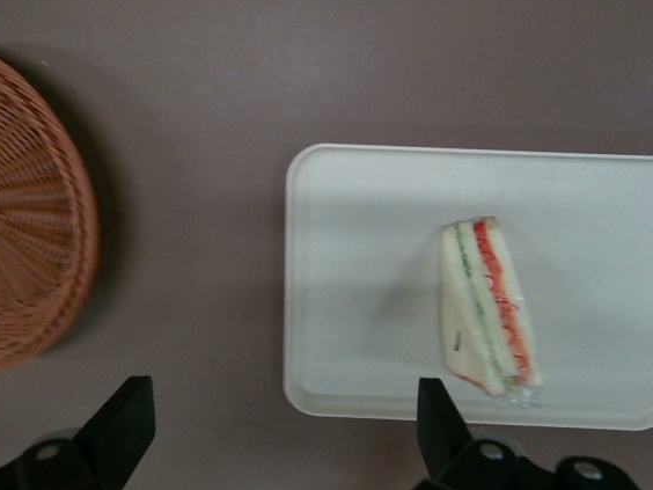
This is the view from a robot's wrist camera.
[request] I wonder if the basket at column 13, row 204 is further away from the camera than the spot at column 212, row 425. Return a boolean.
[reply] False
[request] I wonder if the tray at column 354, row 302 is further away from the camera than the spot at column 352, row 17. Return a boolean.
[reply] True
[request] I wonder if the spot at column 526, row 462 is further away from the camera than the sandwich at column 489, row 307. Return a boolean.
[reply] False
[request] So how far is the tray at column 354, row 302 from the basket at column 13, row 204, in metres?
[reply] Approximately 0.319 m.
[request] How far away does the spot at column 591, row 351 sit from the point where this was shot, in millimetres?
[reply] Approximately 428 mm.
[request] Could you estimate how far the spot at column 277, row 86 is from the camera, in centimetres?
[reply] Approximately 37.5 cm.
